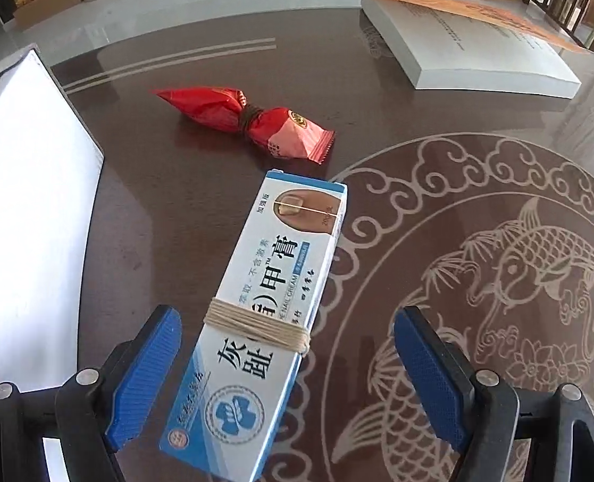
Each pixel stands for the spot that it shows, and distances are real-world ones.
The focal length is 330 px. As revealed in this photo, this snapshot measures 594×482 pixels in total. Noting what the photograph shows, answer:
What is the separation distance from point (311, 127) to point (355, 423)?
6.37 inches

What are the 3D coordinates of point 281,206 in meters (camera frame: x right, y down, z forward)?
(-0.007, -0.016, 0.152)

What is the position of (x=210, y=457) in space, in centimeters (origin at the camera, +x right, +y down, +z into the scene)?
(-3.3, 8.6, 10.5)

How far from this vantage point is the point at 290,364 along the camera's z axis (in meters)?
0.12

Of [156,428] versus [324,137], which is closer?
[156,428]

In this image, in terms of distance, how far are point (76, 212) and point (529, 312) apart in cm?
27.1

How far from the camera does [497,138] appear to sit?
0.662 ft

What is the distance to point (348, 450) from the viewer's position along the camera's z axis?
5.09 inches

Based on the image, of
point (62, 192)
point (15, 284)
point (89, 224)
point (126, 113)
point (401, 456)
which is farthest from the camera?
point (126, 113)

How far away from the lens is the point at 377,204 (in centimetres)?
18.1

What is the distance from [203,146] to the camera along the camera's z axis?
0.20m

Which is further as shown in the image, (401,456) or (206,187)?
(206,187)

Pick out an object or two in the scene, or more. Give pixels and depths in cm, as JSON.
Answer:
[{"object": "red snack packet", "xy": [247, 119], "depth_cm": 18.2}, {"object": "white-and-blue nail cream box", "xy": [277, 264], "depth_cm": 14.0}, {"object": "orange cover", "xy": [478, 14], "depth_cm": 23.7}]

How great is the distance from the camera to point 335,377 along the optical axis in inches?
5.68

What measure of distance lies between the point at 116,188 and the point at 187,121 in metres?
0.07

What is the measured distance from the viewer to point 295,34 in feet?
0.82

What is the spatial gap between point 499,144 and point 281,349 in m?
0.20

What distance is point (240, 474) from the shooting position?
4.02 inches
